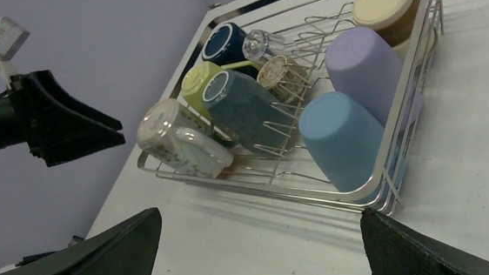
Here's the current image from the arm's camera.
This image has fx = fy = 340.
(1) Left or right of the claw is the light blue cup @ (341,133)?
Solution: To grasp the light blue cup @ (341,133), the jaws have to slide right.
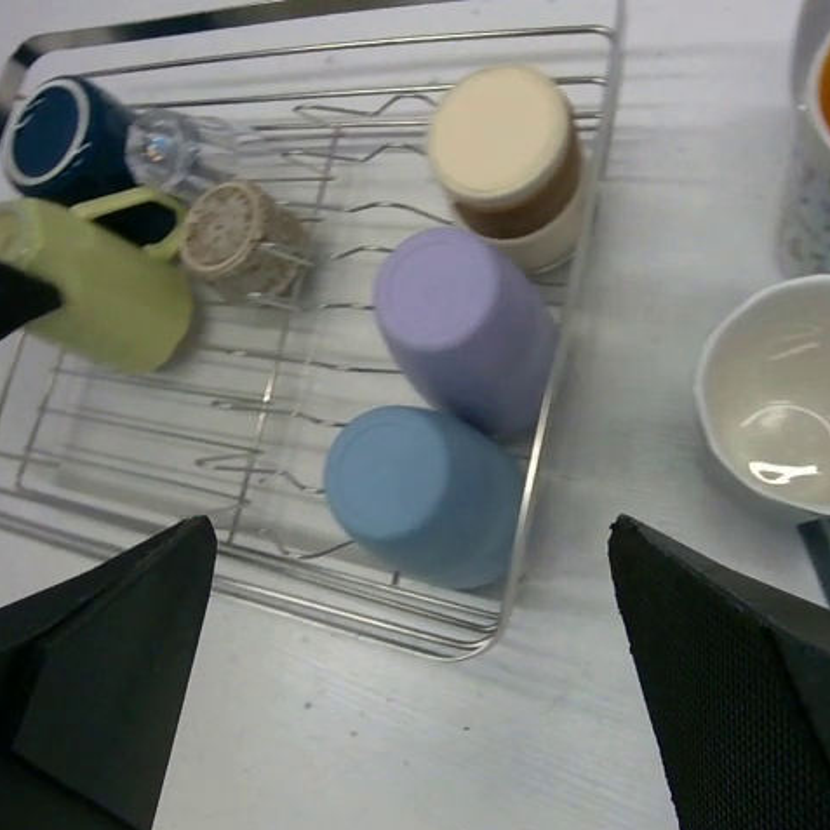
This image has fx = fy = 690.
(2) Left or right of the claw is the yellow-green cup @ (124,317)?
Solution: To grasp the yellow-green cup @ (124,317), the jaws have to slide left.
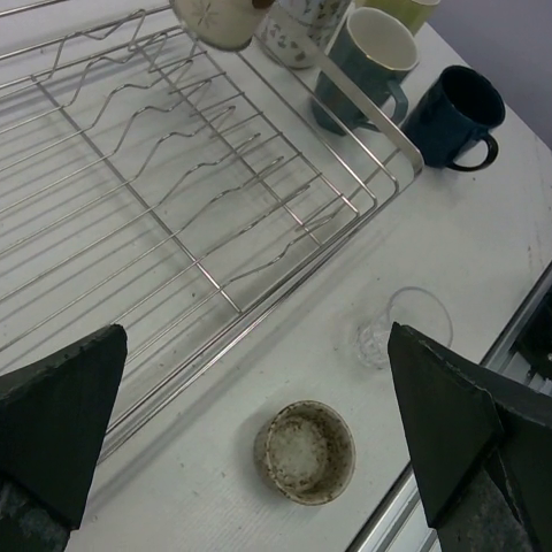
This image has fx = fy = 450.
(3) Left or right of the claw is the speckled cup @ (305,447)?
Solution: To grasp the speckled cup @ (305,447), the jaws have to slide right.
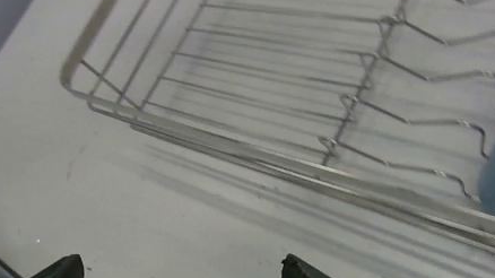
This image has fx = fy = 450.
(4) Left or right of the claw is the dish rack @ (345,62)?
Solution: To grasp the dish rack @ (345,62), the jaws have to slide right.
